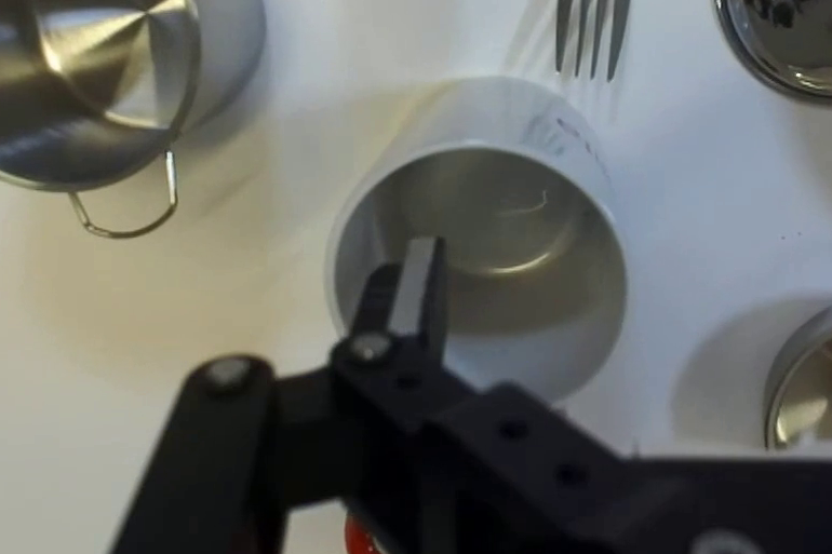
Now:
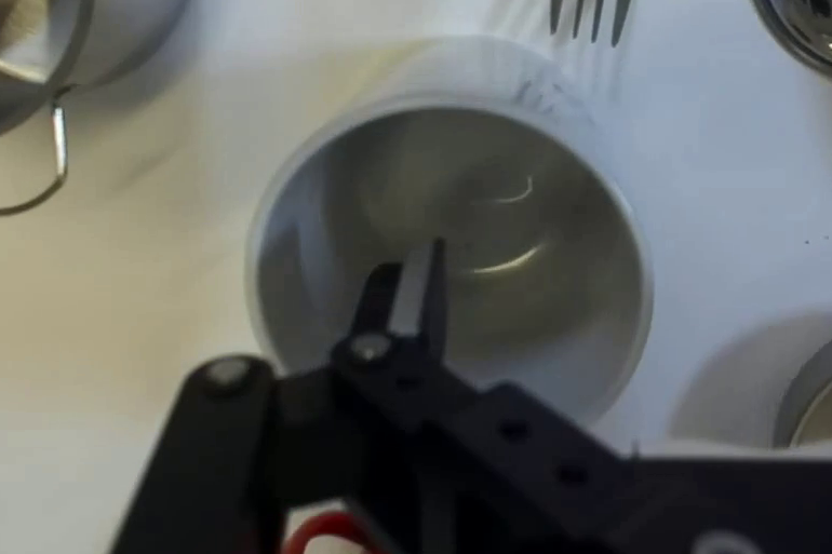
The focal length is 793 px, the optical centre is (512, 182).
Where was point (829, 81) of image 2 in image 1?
[793, 102]
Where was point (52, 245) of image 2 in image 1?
[155, 259]
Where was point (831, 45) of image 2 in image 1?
[797, 74]
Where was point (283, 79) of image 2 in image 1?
[338, 117]
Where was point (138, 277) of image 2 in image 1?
[225, 283]
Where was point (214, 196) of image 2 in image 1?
[285, 215]
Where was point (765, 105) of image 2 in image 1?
[740, 124]
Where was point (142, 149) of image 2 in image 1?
[225, 179]
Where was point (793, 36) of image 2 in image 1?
[761, 66]
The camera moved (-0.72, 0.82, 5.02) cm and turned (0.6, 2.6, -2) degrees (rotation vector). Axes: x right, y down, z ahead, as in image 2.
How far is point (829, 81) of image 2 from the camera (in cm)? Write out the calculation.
Same point in image 1: (793, 102)
Lens distortion: small
Without the rotation = (793, 102) rotated by (-0.6, -2.6, 2) degrees = (755, 121)
Shift in x = 755 - 829 = -74 px
Pixels from centre = 755 - 512 = 243 px
Depth = (focal length * move right - pixels from centre * move ahead) / shift = (793 * (-0.72) - 243 * 5.02) / (-74) = (-570.96 - 1219.86) / (-74) = -1790.82 / (-74) = 24.2 cm
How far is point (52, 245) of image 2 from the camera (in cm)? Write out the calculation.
Same point in image 1: (155, 259)
Lens distortion: small
Without the rotation = (155, 259) rotated by (-0.6, -2.6, 2) degrees = (108, 256)
Shift in x = 108 - 52 = 56 px
Pixels from centre = 108 - 512 = -404 px
Depth = (focal length * move right - pixels from centre * move ahead) / shift = (793 * (-0.72) - (-404) * 5.02) / 56 = (-570.96 - (-2028.08)) / 56 = 1457.12 / 56 = 26.0 cm
